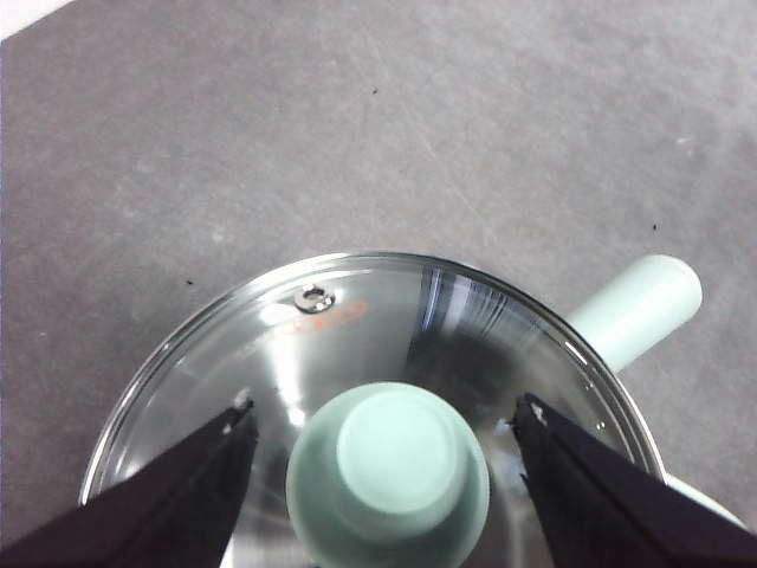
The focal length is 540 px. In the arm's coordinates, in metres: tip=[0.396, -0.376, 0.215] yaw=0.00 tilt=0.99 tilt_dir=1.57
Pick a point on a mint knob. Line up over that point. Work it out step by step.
Mint knob: at (388, 476)
Going straight down, the gripper lands at: (391, 413)
Gap right in the picture ~ 0.000 m
Gap up in the picture ~ -0.016 m
Picture right, in the arm's axes = (cos(yaw), sin(yaw)) = (cos(0.00), sin(0.00)) = (1.000, 0.000)
Picture up, in the arm's axes = (-sin(yaw), cos(yaw)) = (0.000, 1.000)
Move = gap right * picture right + gap up * picture up = 0.000 * (1.000, 0.000) + (-0.016) * (0.000, 1.000) = (0.000, -0.016) m
Goal = tip + move = (0.396, -0.376) + (0.000, -0.016) = (0.396, -0.392) m
Distance to move = sqrt(0.000**2 + (-0.016)**2) = 0.016 m
Lined up already (within 0.02 m)? 0.016 < 0.02, so yes
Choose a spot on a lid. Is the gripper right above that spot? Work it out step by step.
Lid: at (355, 355)
Going straight down, the gripper lands at: (391, 413)
Gap right in the picture ~ -0.012 m
Gap up in the picture ~ 0.040 m
Picture right, in the arm's axes = (cos(yaw), sin(yaw)) = (cos(0.00), sin(0.00)) = (1.000, 0.000)
Picture up, in the arm's axes = (-sin(yaw), cos(yaw)) = (0.000, 1.000)
Move = gap right * picture right + gap up * picture up = -0.012 * (1.000, 0.000) + 0.040 * (0.000, 1.000) = (-0.012, 0.040) m
Goal = tip + move = (0.396, -0.376) + (-0.012, 0.040) = (0.384, -0.336) m
Distance to move = sqrt((-0.012)**2 + 0.040**2) = 0.042 m
Lined up (within 0.02 m)? 0.042 >= 0.02, so no
